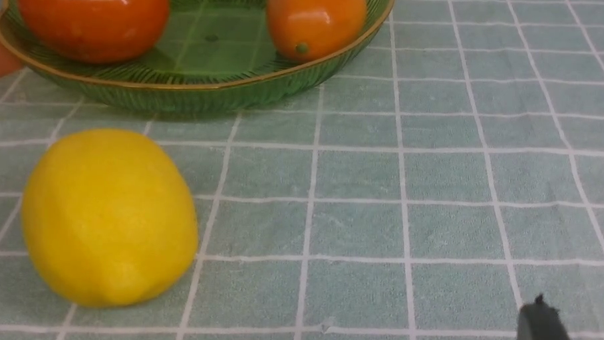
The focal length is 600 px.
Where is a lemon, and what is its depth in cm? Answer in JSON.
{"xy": [108, 213], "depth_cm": 23.2}
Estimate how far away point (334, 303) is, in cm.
26.5
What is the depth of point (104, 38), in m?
0.369
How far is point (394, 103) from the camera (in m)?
0.383
